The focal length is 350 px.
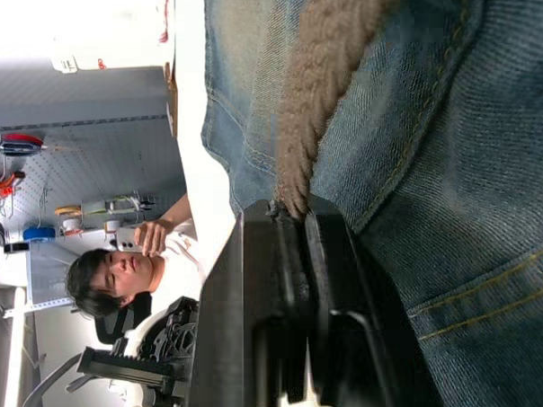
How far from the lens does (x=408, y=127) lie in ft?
0.308

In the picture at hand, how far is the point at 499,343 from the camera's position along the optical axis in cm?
8.2

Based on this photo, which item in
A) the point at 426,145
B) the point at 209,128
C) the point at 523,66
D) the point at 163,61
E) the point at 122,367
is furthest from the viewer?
the point at 163,61

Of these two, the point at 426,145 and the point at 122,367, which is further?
the point at 122,367

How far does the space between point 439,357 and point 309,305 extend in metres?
0.058

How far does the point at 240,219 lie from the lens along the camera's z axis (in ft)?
0.245

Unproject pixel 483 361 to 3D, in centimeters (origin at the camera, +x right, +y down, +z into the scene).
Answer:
(5.1, 3.8, 8.6)

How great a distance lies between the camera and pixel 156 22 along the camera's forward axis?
2.213ft

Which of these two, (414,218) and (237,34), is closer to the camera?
(414,218)

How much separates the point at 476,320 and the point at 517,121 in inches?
1.88

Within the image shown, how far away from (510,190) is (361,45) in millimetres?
45

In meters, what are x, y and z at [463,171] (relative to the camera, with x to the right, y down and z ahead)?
(0.046, -0.008, 0.084)

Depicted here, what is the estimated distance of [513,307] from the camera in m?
0.078

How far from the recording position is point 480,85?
0.246 ft

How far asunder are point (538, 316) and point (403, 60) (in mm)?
66

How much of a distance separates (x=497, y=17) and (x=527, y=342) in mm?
68

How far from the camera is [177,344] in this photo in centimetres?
23.4

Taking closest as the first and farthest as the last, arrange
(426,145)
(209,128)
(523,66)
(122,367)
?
(523,66) → (426,145) → (122,367) → (209,128)

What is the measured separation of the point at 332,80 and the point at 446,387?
0.281 feet

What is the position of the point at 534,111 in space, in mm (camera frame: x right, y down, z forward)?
(52, -18, 69)

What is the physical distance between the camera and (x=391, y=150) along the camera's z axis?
0.101 m

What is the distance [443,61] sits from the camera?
0.262 ft

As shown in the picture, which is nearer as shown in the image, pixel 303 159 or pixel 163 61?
pixel 303 159
